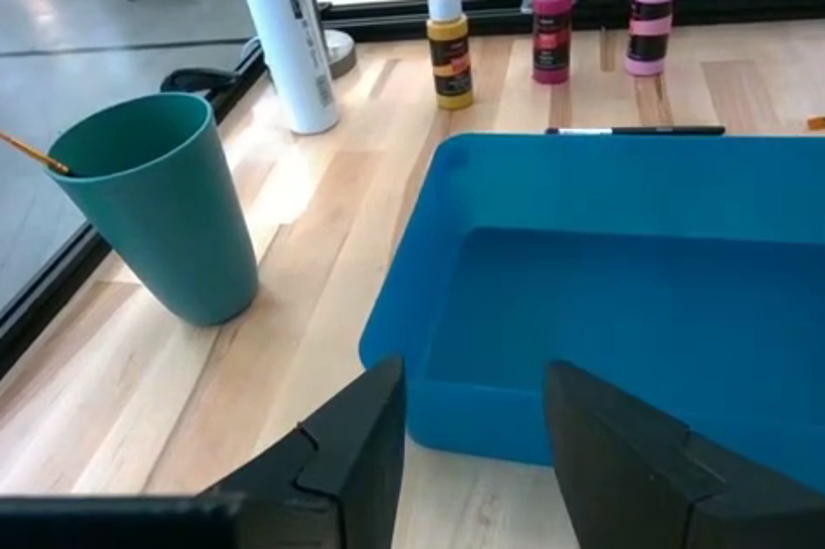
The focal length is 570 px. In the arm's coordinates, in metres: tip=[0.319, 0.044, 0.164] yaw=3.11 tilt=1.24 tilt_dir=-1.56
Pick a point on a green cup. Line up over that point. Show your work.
Green cup: pixel (164, 208)
Going straight down, the gripper lands: below the picture
Gap right in the picture ≈ -0.153 m
Gap up in the picture ≈ 0.174 m
Picture right, in the arm's axes = (cos(yaw), sin(yaw)) = (cos(3.11), sin(3.11)) = (-1.000, 0.032)
Picture up, in the arm's axes = (-sin(yaw), cos(yaw)) = (-0.032, -1.000)
Move = gap right · picture right + gap up · picture up = -0.153 · (-1.000, 0.032) + 0.174 · (-0.032, -1.000) = (0.147, -0.179) m
Target = tip + move = (0.319, 0.044) + (0.147, -0.179) = (0.466, -0.135) m
Distance to move = √(0.147² + (-0.179)²) = 0.232 m
Lined up before the move (within 0.02 m)? 0.232 ≥ 0.02, so no
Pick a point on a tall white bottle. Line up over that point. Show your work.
Tall white bottle: pixel (288, 42)
Going straight down, the gripper lands: below the picture
Gap right in the picture ≈ -0.127 m
Gap up in the picture ≈ 0.397 m
Picture right, in the arm's axes = (cos(yaw), sin(yaw)) = (cos(3.11), sin(3.11)) = (-1.000, 0.032)
Picture up, in the arm's axes = (-sin(yaw), cos(yaw)) = (-0.032, -1.000)
Move = gap right · picture right + gap up · picture up = -0.127 · (-1.000, 0.032) + 0.397 · (-0.032, -1.000) = (0.114, -0.401) m
Target = tip + move = (0.319, 0.044) + (0.114, -0.401) = (0.433, -0.357) m
Distance to move = √(0.114² + (-0.401)²) = 0.417 m
Lined up before the move (within 0.02 m)? 0.417 ≥ 0.02, so no
